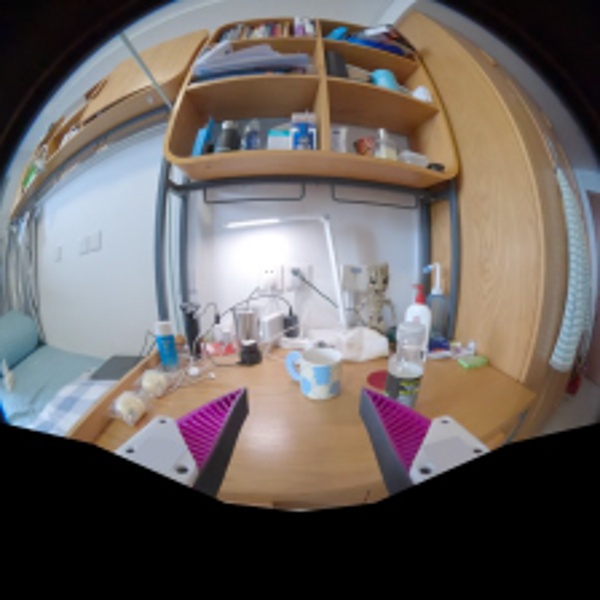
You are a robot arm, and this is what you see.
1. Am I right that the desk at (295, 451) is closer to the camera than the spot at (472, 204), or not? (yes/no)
Yes
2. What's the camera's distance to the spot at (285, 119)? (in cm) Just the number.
65.2
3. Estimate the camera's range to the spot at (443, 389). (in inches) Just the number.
16.2
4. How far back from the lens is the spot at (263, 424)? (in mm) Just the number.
355
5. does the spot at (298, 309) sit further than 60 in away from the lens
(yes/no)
No
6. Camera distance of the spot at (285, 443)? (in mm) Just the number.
311
